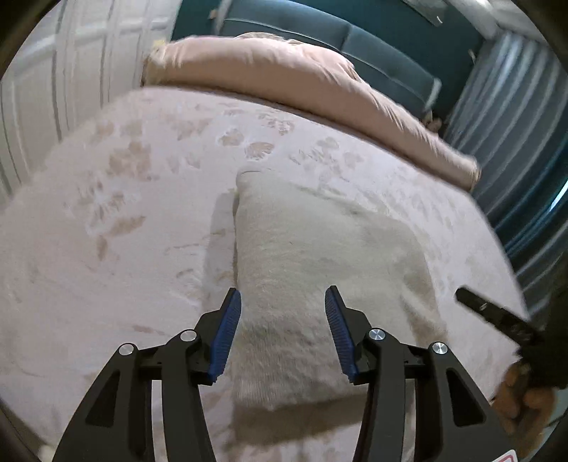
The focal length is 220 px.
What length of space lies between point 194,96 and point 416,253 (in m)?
0.68

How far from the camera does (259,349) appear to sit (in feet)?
0.46

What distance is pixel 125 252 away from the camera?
20.2 cm

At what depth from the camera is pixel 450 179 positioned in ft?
2.96

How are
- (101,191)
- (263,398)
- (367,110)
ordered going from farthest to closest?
(367,110) > (101,191) > (263,398)

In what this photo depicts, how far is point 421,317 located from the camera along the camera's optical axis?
20.5 centimetres

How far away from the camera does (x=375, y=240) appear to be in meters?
0.26

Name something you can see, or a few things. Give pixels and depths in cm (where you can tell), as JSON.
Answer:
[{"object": "bedspread", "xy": [117, 249], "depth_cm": 19.9}, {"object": "rolled pink blanket", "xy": [284, 75], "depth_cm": 57.3}, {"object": "cream knitted garment", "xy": [320, 256], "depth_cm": 21.2}, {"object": "teal headboard", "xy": [376, 46]}]

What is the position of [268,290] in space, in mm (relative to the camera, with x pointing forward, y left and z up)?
(170, 13, -40)

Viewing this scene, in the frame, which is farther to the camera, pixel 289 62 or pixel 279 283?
pixel 289 62

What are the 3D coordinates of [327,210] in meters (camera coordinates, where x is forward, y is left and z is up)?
(0.265, -0.052, 0.034)

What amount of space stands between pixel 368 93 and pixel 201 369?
87.3 cm

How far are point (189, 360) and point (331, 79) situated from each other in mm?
805

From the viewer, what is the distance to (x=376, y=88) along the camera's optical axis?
133.7 centimetres

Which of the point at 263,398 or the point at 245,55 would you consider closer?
the point at 263,398

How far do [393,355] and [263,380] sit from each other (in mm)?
102

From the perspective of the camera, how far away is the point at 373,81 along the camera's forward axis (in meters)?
1.30

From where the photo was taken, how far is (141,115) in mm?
376
